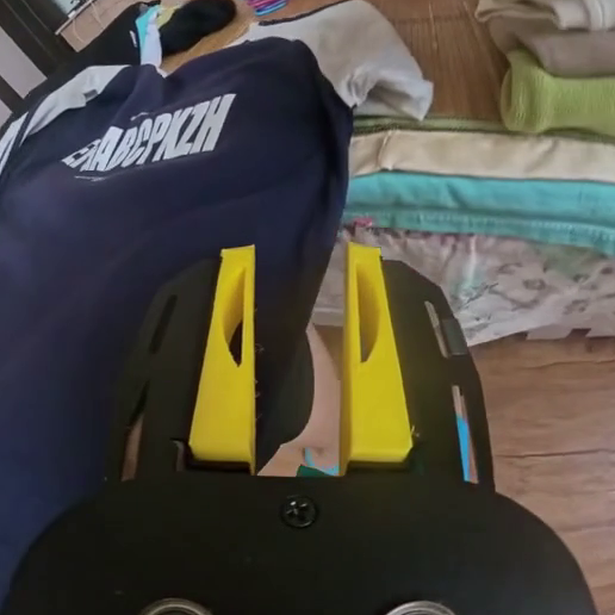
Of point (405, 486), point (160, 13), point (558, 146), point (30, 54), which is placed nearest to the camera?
point (405, 486)

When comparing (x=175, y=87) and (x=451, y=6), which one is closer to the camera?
(x=451, y=6)

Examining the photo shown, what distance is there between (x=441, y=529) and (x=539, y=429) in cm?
72.5

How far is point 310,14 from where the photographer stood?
0.326 m

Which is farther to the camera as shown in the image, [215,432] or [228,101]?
[228,101]

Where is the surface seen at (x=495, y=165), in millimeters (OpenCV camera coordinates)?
(123, -87, 181)

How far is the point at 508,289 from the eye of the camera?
28.7cm

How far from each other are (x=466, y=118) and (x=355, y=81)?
3.38 inches

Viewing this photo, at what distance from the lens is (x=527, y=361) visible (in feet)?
2.051

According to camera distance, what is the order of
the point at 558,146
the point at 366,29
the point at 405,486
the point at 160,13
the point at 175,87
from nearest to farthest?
1. the point at 405,486
2. the point at 558,146
3. the point at 366,29
4. the point at 175,87
5. the point at 160,13

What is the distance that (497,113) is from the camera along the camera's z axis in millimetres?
188

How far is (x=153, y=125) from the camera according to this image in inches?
12.52

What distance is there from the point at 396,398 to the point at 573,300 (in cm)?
35.2

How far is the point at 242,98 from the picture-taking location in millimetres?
259

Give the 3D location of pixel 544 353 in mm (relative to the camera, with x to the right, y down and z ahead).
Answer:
(507, 117, 615)

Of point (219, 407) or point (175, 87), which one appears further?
point (175, 87)

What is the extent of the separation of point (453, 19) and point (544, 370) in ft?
2.187

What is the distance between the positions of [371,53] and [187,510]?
284mm

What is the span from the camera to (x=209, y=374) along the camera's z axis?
7.5 centimetres

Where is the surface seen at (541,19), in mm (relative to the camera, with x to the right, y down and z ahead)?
(154, -173, 125)

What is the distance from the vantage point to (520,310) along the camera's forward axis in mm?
317

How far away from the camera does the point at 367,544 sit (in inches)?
1.83

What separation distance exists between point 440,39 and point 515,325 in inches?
13.34
